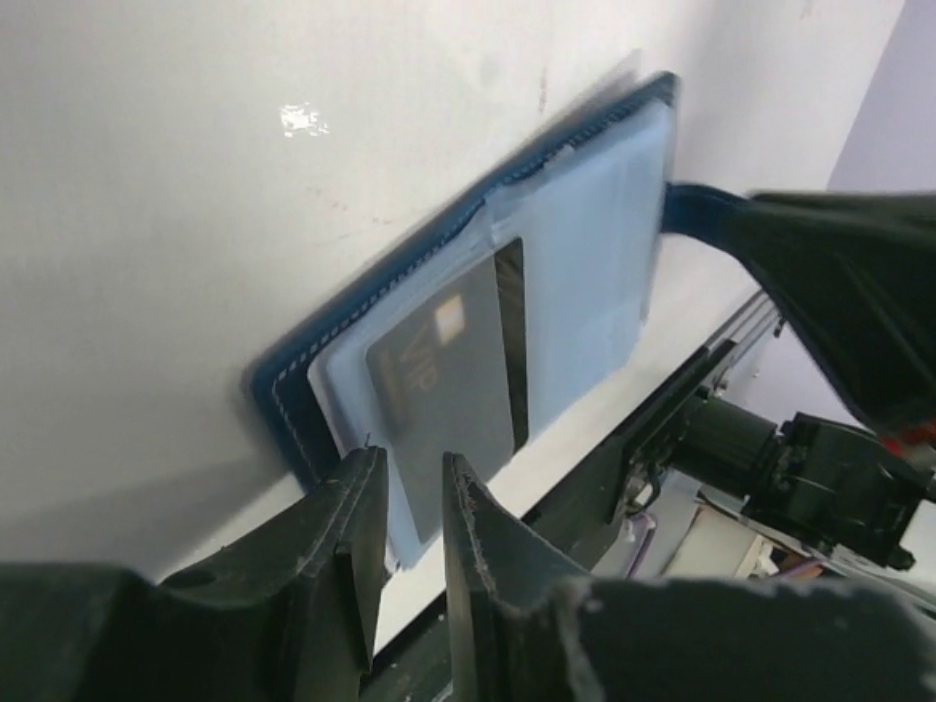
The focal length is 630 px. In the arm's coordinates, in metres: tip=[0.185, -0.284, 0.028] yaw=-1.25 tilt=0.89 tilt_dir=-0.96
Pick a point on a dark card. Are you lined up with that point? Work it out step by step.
Dark card: at (450, 386)
Spot straight below the gripper: (377, 435)
Error right in the picture ≈ 0.026 m
Error up in the picture ≈ 0.001 m
Picture right, in the arm's axes = (cos(yaw), sin(yaw)) = (cos(-1.25), sin(-1.25)) = (0.315, -0.949)
Picture up, in the arm's axes = (-sin(yaw), cos(yaw)) = (0.949, 0.315)
Move = error right * picture right + error up * picture up = 0.026 * (0.315, -0.949) + 0.001 * (0.949, 0.315) = (0.009, -0.024) m
New position = tip + move = (0.185, -0.284) + (0.009, -0.024) = (0.194, -0.308) m
Distance to move = sqrt(0.009^2 + (-0.024)^2) = 0.026 m
Lined up (within 0.02 m)? 0.026 >= 0.02, so no
